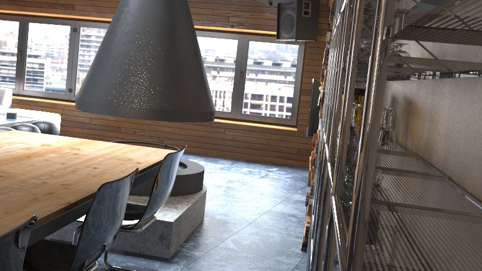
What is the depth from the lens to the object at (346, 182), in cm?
407.8
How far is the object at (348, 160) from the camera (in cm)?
407.4
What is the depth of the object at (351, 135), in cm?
407.5
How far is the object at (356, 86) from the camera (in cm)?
403.0
